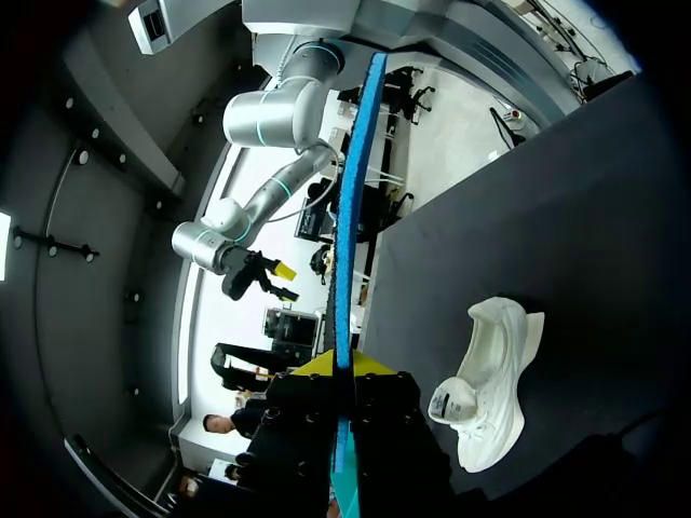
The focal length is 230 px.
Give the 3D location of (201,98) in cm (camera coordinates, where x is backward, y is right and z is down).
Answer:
(-227.6, -218.1, -253.9)

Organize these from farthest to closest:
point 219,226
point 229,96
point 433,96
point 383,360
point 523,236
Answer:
point 229,96
point 433,96
point 383,360
point 219,226
point 523,236

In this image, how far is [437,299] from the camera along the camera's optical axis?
1.735ft

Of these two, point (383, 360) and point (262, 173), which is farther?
point (262, 173)

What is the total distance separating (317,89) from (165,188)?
9.436ft

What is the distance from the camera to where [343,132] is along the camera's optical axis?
3304 millimetres

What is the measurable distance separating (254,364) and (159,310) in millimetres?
1630

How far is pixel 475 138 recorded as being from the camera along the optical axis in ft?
4.740

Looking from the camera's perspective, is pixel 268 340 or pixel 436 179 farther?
pixel 268 340

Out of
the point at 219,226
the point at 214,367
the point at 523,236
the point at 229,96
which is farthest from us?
the point at 229,96

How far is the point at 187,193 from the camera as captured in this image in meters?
2.526

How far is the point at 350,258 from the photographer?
85 mm

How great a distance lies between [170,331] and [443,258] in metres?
3.312

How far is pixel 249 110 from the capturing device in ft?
1.016

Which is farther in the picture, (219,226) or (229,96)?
(229,96)

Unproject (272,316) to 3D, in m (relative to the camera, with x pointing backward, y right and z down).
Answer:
(-2.683, -0.881, 0.649)

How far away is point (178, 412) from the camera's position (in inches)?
85.63

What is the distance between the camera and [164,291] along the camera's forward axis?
236.4 centimetres

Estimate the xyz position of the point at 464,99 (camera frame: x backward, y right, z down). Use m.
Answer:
(-1.571, 1.191, -1.621)

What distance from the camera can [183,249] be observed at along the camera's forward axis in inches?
19.06

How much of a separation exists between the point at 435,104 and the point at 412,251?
103.40 inches

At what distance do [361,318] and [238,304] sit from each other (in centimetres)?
171.8

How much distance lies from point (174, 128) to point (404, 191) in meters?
3.314
